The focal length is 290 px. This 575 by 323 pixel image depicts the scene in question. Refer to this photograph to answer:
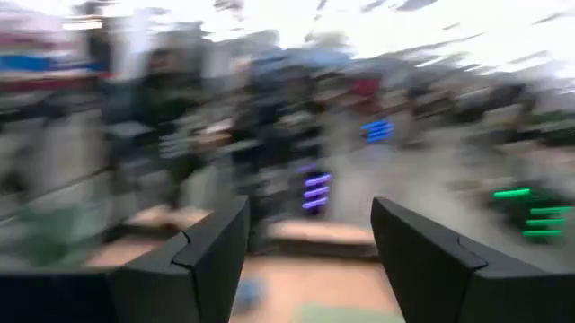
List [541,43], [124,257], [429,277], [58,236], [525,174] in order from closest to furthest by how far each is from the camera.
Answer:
1. [429,277]
2. [58,236]
3. [124,257]
4. [525,174]
5. [541,43]

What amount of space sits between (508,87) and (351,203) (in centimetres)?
259.0

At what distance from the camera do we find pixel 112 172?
216.0cm

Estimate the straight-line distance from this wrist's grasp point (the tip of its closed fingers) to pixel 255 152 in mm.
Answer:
384

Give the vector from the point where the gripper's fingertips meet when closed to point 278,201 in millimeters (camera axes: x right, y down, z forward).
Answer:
(-30, 85, 616)

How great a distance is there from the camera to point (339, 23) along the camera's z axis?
366.0cm

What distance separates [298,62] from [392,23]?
1290 mm

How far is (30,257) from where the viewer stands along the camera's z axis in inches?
15.63

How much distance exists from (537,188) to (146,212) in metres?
3.431

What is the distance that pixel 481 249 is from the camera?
6.6 centimetres

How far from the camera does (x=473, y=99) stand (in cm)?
392.3

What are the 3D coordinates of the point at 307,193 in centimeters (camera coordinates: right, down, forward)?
(20.2, 31.5, 272.3)

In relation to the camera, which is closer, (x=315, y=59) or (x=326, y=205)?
(x=326, y=205)

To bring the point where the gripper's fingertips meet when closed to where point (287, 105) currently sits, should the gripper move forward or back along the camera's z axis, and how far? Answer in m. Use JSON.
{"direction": "forward", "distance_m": 0.414}

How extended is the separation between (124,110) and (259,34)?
188.8 centimetres

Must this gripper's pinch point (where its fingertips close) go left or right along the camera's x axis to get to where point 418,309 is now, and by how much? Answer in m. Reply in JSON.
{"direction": "right", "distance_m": 0.024}

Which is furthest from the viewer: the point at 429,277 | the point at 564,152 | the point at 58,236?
the point at 564,152

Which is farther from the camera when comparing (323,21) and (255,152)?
(323,21)

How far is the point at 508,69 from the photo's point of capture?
3663 mm

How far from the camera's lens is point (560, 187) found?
2.731m

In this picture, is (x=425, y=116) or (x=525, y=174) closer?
(x=525, y=174)

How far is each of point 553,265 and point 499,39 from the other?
274.2 cm

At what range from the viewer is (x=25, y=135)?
2.004 metres

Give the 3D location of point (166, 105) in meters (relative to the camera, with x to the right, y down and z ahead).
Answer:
(-0.946, -0.429, 2.311)

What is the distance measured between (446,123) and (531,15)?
5.030 feet

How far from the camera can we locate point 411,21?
3695mm

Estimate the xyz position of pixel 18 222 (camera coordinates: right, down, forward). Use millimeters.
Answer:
(-392, 92, 425)
